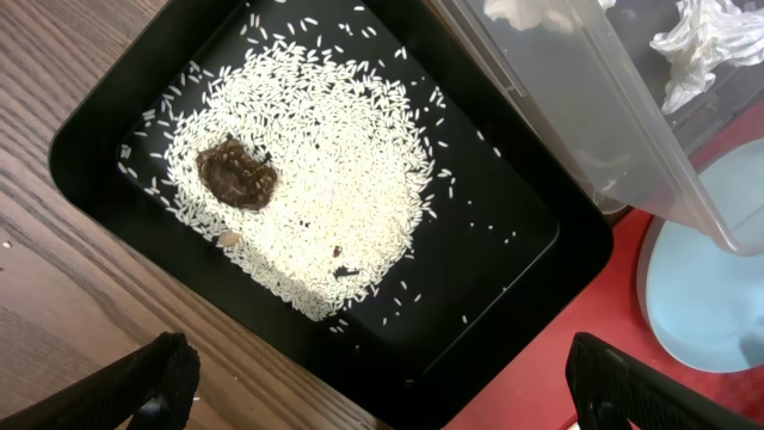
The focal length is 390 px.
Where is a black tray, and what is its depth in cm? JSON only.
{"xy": [414, 364], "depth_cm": 28.3}
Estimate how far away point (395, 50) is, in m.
0.226
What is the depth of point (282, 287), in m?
0.250
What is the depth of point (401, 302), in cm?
26.7
